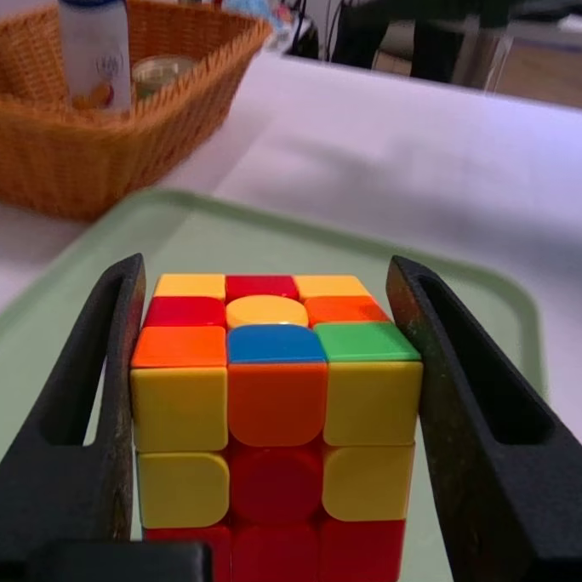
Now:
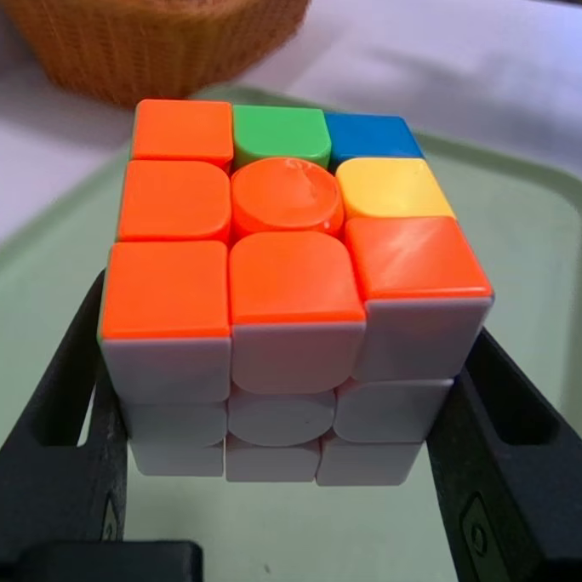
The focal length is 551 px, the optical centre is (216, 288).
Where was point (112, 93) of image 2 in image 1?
[33, 200]
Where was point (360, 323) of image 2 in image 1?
moved
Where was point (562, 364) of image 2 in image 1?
hidden
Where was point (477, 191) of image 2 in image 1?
hidden
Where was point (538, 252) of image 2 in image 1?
hidden
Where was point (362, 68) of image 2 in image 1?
[286, 162]
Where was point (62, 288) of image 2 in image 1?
out of view
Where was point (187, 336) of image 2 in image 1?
moved
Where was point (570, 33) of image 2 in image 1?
[473, 121]
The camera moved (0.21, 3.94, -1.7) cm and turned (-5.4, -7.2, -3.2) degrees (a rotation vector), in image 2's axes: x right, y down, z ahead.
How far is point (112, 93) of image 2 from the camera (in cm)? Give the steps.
In image 1: (33, 200)
Lens distortion: small
With the camera's turn undone = (33, 200) rotated by (5.4, 7.2, 3.2) degrees = (111, 141)
Shift in y = 141 − 93 = 48 px
Pixels from centre = 141 − 288 = -147 px
Depth = (focal length × move down − pixels from centre × move ahead) / shift = (551 × 3.94 − (-147) × (-1.7)) / 48 = (2170.94 − 249.9) / 48 = 1921.04 / 48 = 40.0 cm
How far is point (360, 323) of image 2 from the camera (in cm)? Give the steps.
In image 1: it moved, so can't triangulate
Depth ≈ 7.7 cm
